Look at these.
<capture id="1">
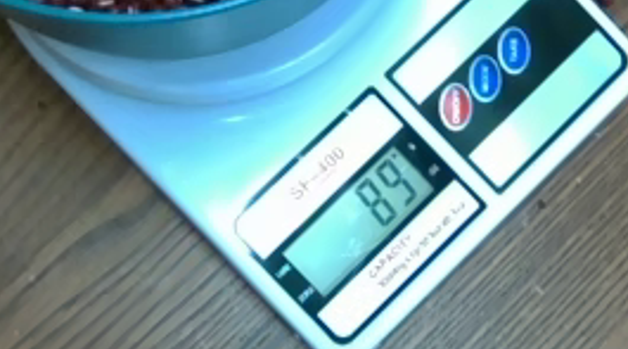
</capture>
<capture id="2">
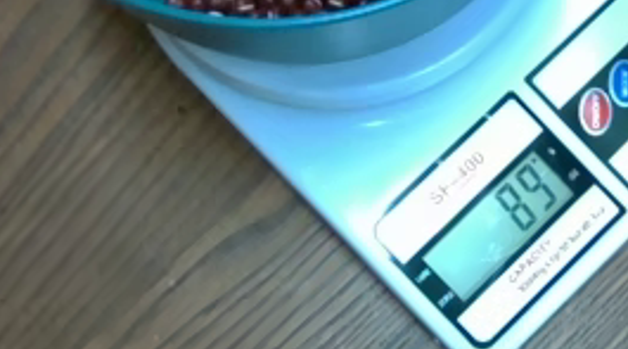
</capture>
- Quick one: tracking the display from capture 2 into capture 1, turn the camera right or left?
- left
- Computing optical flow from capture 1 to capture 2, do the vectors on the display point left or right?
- right
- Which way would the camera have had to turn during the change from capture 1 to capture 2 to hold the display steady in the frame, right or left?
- right
